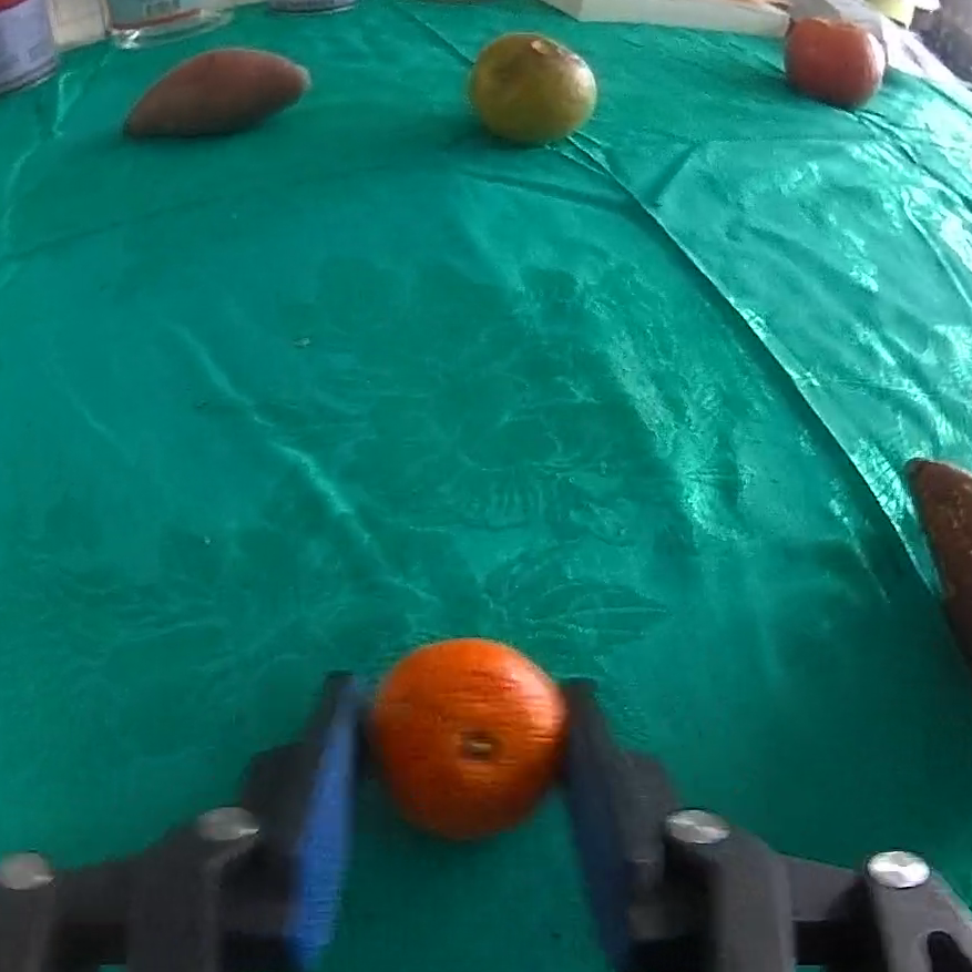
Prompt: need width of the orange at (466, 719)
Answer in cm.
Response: 3 cm

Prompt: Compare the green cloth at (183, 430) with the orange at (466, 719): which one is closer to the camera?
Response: The orange

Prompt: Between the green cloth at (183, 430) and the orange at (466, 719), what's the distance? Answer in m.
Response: 0.11 m

